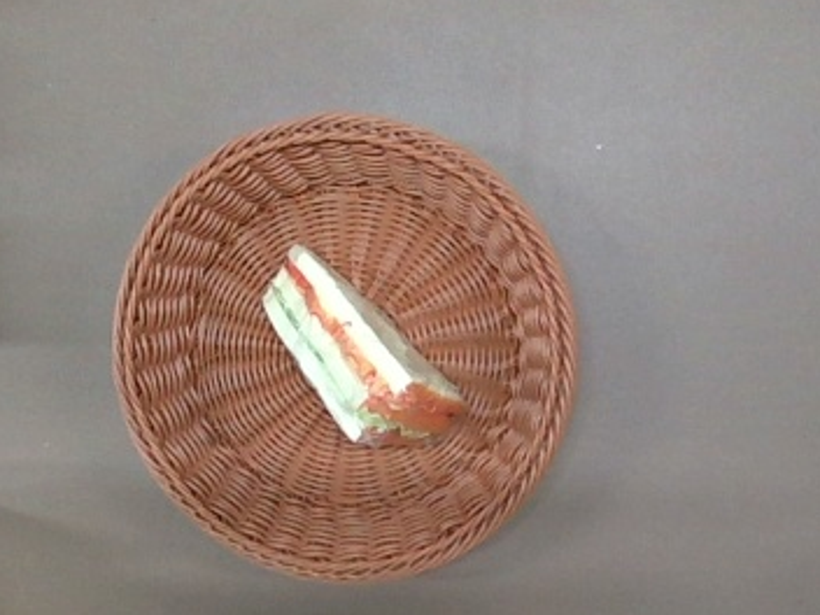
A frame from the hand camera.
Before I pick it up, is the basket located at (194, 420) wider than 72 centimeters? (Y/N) N.
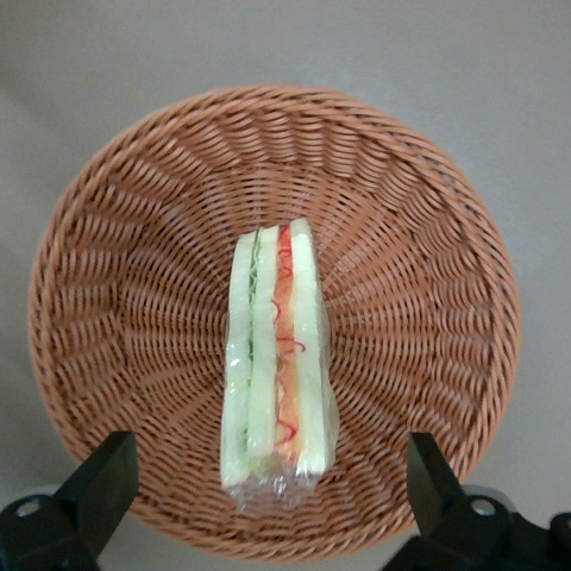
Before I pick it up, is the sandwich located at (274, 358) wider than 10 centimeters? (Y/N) N.
